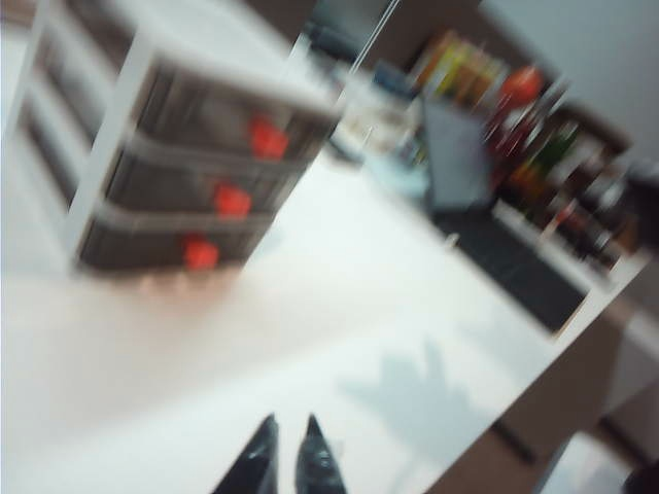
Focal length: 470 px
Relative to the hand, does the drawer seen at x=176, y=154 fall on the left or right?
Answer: left
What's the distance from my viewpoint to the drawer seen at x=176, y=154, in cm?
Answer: 24.8cm
